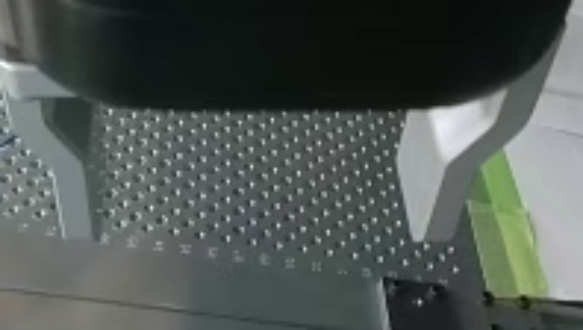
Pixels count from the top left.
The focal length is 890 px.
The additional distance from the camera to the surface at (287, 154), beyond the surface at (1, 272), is 158 millimetres.
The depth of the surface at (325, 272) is 674 millimetres.
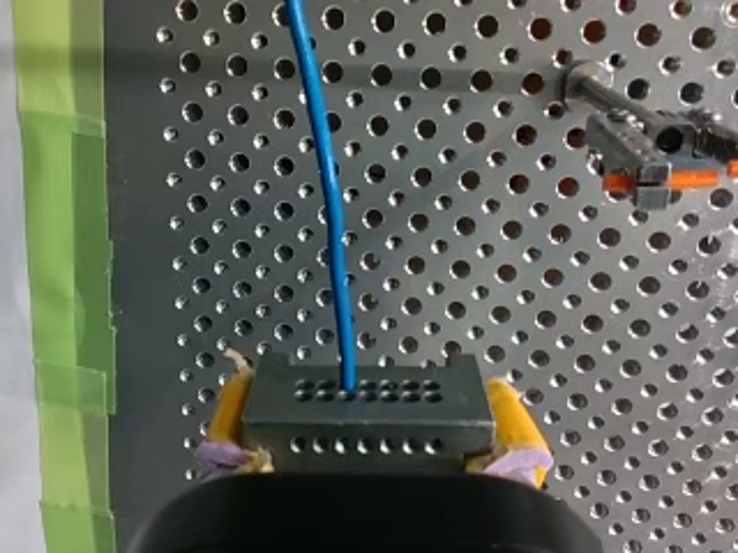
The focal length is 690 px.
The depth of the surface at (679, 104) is 275 millimetres.
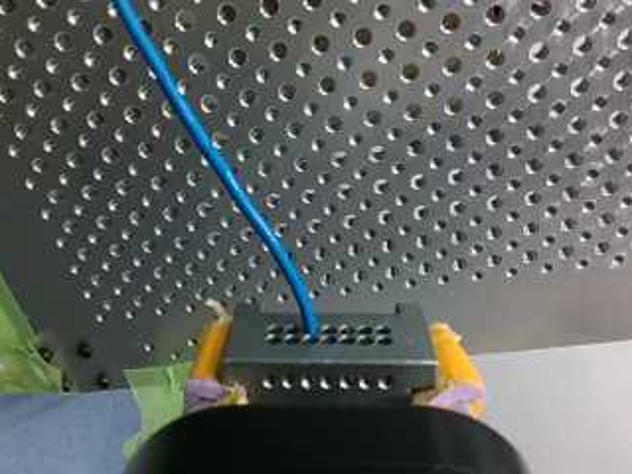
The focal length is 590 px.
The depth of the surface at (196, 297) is 376 millimetres.
